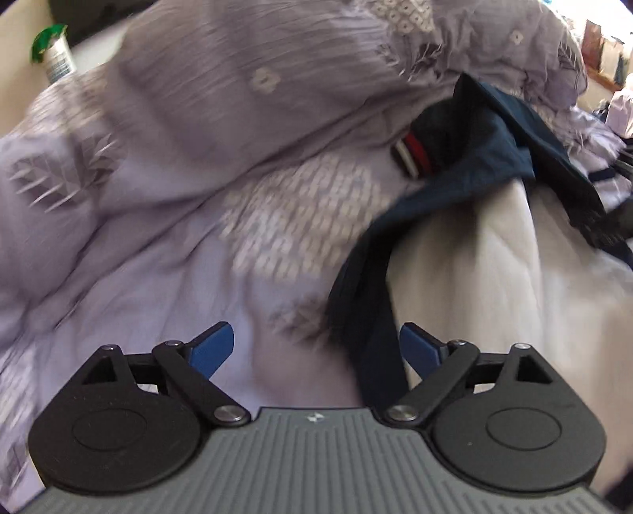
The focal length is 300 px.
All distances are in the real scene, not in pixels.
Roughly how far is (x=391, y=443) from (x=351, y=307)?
17.5cm

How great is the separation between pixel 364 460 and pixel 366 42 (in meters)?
0.399

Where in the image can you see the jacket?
(474,253)

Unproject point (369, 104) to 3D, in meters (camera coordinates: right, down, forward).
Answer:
(0.070, -0.210, 0.338)

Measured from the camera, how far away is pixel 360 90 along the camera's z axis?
0.327m

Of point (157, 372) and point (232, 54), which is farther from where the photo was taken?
point (232, 54)

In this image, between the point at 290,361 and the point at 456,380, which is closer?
the point at 456,380

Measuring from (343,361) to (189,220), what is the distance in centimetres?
21.7

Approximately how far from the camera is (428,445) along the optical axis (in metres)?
0.052

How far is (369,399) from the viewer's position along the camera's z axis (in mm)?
197

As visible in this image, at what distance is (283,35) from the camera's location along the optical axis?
255 mm

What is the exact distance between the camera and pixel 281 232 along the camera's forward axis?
284 millimetres

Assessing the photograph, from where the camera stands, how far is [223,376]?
0.682 feet

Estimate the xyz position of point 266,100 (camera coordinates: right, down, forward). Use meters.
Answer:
(-0.056, -0.189, 0.295)

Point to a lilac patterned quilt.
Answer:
[178,237]

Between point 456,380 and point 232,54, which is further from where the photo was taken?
point 232,54

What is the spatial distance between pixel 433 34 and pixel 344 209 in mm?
333

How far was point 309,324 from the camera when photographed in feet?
0.769

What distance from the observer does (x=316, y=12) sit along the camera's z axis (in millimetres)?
247
